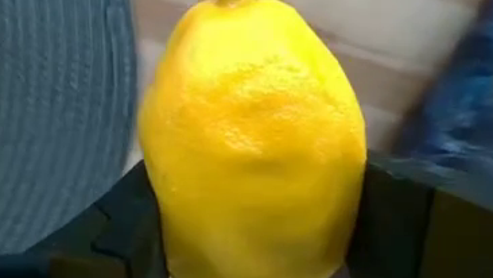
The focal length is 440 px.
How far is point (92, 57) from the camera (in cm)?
16.6
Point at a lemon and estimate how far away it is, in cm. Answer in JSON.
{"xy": [253, 150], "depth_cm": 7.4}
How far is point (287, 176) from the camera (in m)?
0.075
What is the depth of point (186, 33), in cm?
8.1
